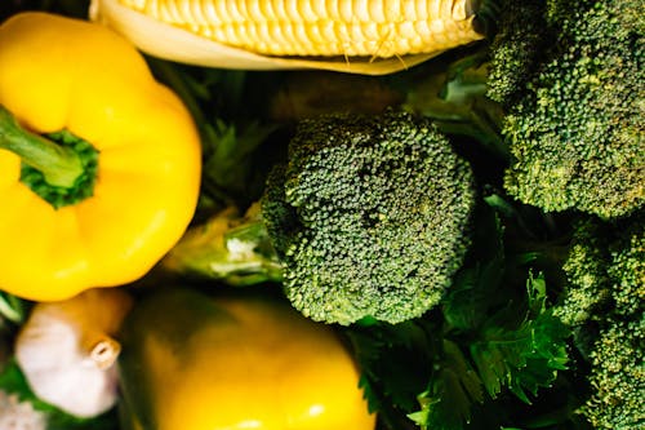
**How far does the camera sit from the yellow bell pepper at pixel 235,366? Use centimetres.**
41.0 centimetres.

